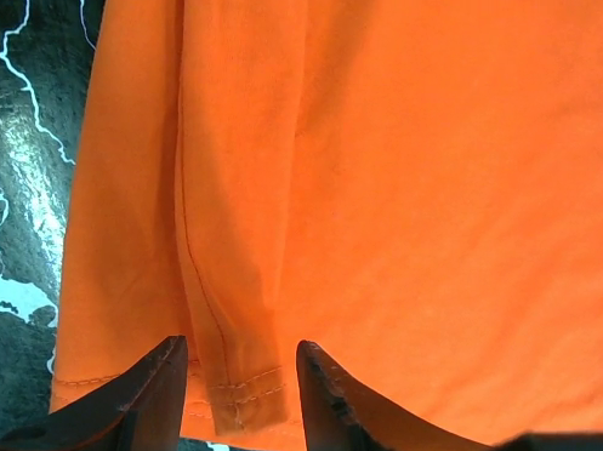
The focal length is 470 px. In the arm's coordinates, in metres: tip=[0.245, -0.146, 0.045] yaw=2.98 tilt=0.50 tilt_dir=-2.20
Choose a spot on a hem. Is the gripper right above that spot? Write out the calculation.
Hem: at (245, 389)
Going straight down, the gripper lands at: (230, 326)
Offset right in the picture ~ 0.005 m
Offset up in the picture ~ -0.026 m
Picture right, in the arm's axes = (cos(yaw), sin(yaw)) = (cos(2.98), sin(2.98)) = (-0.987, 0.161)
Picture up, in the arm's axes = (-sin(yaw), cos(yaw)) = (-0.161, -0.987)
Move = offset right * picture right + offset up * picture up = 0.005 * (-0.987, 0.161) + (-0.026) * (-0.161, -0.987) = (-0.001, 0.026) m
Goal = tip + move = (0.245, -0.146) + (-0.001, 0.026) = (0.244, -0.120) m
Length of the move = sqrt((-0.001)**2 + 0.026**2) = 0.026 m
Lined up (within 0.02 m)? 0.026 >= 0.02, so no
